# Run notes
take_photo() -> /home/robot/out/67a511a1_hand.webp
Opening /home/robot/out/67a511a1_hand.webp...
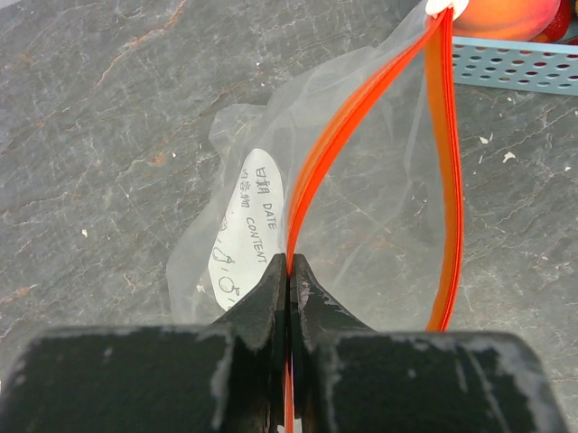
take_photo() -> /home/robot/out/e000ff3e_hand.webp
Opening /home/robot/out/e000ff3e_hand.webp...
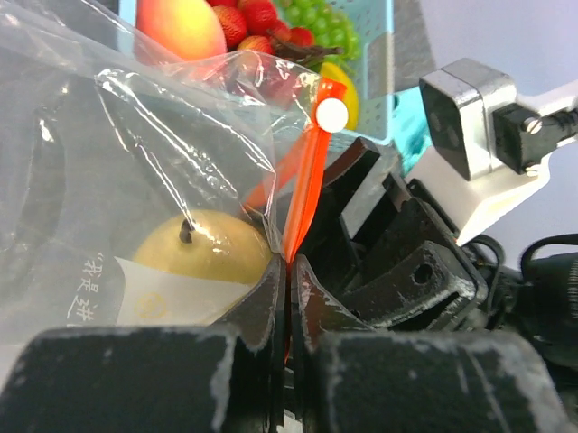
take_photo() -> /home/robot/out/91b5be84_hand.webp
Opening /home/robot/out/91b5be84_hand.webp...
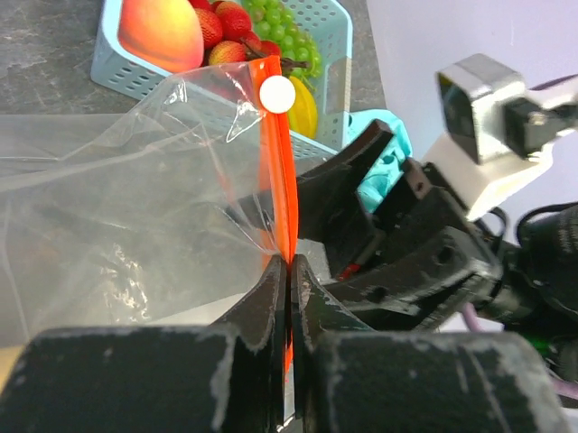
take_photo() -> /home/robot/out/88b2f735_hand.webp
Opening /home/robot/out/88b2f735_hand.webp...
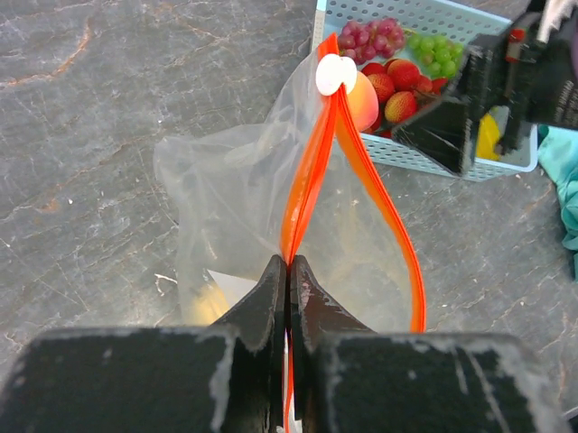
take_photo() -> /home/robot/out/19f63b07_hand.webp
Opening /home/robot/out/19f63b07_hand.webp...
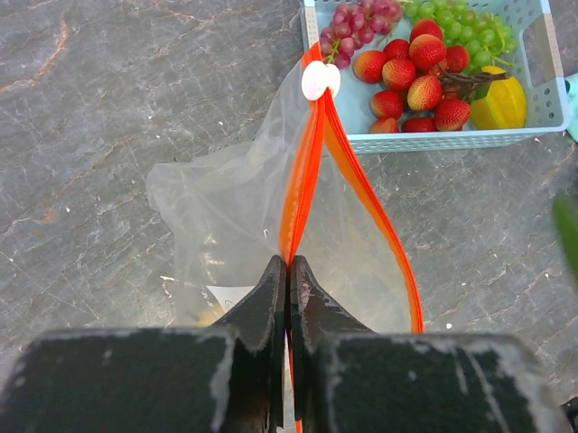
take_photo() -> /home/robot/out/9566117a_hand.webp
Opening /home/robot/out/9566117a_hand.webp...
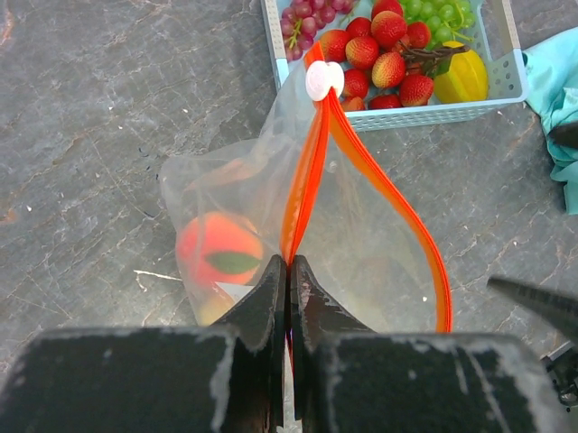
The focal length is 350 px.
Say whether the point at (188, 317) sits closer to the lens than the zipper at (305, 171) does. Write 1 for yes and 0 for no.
0
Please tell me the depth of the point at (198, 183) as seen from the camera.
~38.8 cm
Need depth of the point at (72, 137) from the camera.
~37.4 cm
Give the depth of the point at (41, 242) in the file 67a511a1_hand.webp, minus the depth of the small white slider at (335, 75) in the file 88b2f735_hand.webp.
28.5 cm
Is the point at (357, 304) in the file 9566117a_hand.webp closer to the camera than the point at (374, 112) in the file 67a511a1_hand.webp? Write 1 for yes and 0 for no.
0
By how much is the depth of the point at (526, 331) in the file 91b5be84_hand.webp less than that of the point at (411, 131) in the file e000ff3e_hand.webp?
30.8 cm
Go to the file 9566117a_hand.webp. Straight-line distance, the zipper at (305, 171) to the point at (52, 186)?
~34.2 cm
